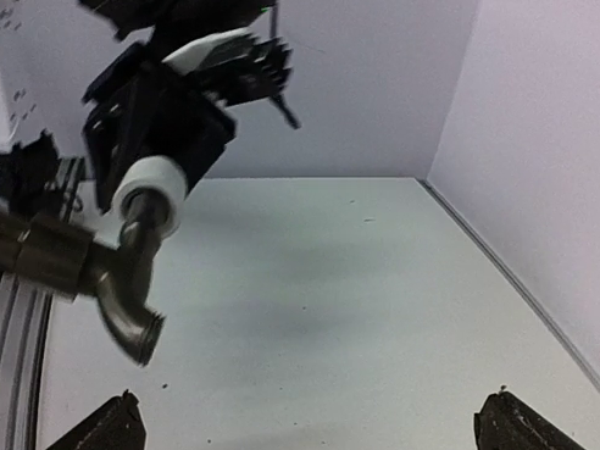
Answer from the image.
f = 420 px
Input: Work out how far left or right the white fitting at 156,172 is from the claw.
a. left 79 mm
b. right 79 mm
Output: a.
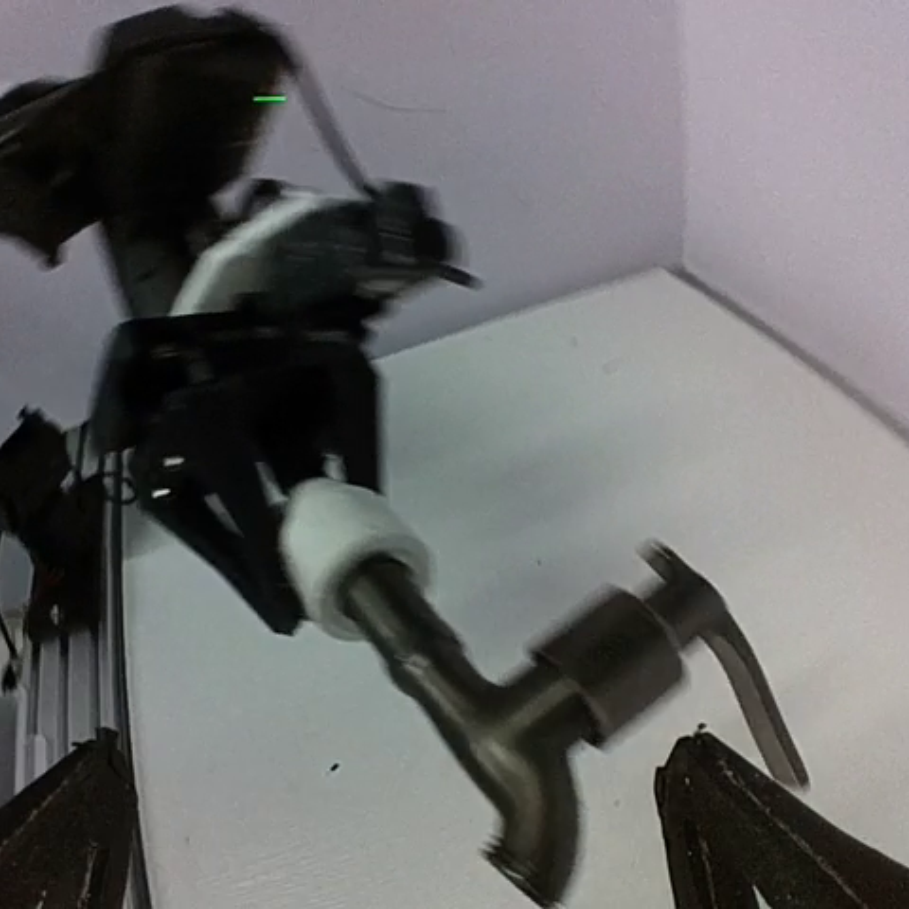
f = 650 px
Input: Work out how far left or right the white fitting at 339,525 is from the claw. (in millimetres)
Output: Left 17 mm.
